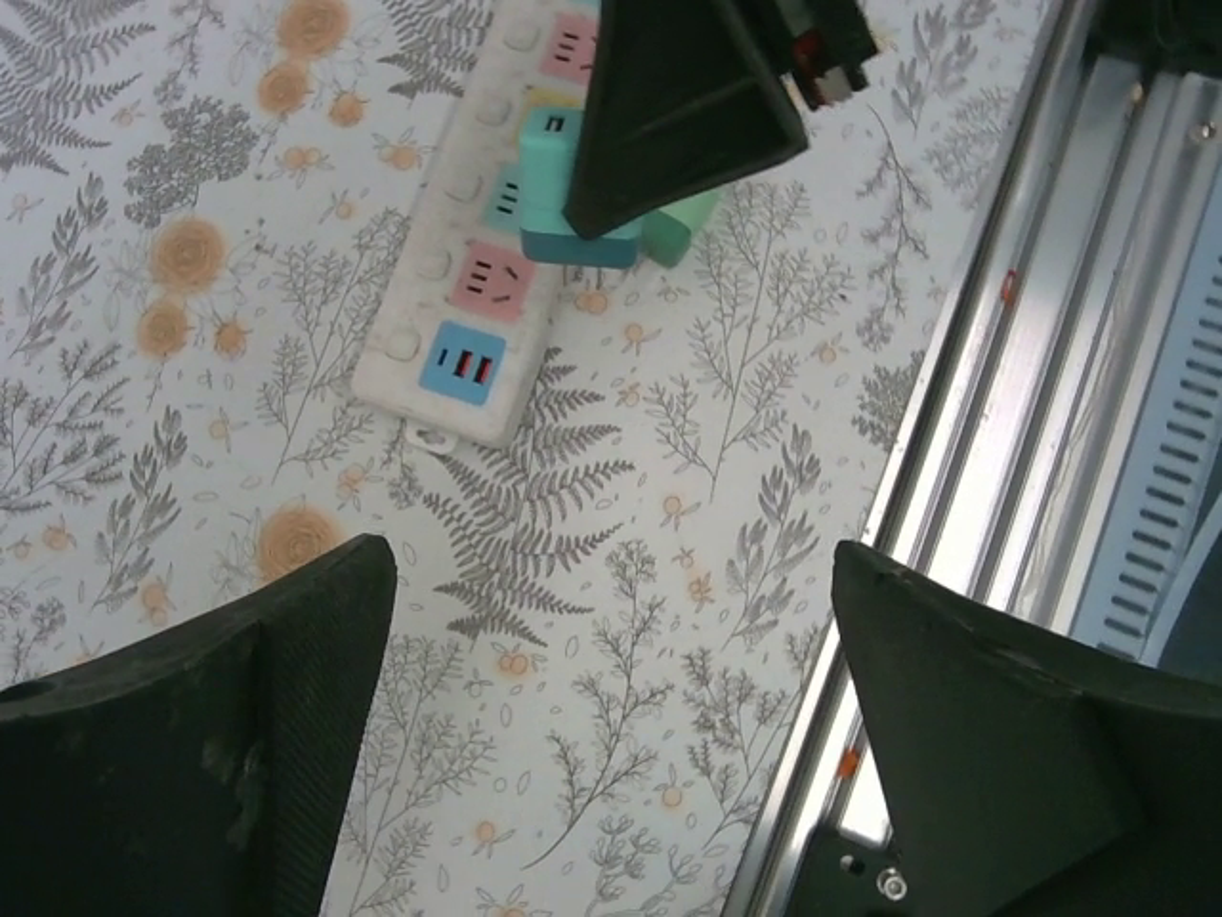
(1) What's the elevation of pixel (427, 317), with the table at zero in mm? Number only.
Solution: 31
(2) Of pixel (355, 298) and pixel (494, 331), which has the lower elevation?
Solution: pixel (355, 298)
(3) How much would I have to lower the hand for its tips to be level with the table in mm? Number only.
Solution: 217
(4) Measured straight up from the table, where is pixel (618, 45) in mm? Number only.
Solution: 184
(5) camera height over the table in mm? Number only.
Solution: 368
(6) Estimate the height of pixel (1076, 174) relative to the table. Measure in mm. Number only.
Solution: 0
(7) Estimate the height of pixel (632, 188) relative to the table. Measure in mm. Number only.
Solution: 151
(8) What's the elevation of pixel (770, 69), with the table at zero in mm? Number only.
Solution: 190
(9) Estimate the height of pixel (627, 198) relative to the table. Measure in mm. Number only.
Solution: 148
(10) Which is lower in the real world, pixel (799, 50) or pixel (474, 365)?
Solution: pixel (474, 365)
